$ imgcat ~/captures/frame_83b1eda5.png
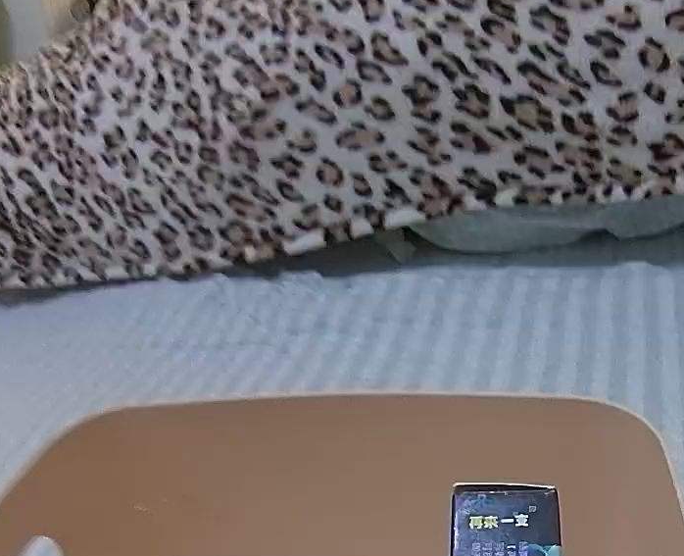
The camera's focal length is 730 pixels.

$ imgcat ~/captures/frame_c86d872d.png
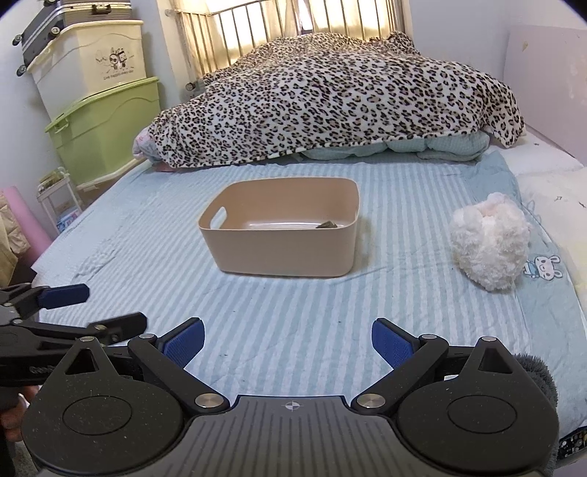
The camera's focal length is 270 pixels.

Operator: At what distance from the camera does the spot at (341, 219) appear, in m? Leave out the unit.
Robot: 0.61
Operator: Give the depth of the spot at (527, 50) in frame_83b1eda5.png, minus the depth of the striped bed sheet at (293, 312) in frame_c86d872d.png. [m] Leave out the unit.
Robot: 0.12
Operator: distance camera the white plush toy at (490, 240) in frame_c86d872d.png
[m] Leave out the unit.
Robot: 0.37
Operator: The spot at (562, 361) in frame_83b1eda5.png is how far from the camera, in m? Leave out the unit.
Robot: 0.51
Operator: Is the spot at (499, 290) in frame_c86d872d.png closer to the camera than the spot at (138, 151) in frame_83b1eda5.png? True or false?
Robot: True
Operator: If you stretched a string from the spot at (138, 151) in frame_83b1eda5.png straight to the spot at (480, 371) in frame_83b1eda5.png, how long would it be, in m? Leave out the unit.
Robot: 0.44
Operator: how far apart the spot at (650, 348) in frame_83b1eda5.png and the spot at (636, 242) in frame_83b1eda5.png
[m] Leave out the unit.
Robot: 0.19
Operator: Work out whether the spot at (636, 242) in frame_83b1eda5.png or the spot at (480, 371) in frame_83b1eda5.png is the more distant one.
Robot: spot at (636, 242) in frame_83b1eda5.png
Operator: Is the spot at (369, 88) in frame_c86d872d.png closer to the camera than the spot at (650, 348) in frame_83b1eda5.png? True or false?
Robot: False
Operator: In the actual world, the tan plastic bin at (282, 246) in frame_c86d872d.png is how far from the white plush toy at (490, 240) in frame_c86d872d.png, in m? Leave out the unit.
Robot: 0.36
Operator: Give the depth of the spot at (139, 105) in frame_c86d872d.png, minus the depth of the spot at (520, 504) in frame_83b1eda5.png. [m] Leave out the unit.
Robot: 1.09
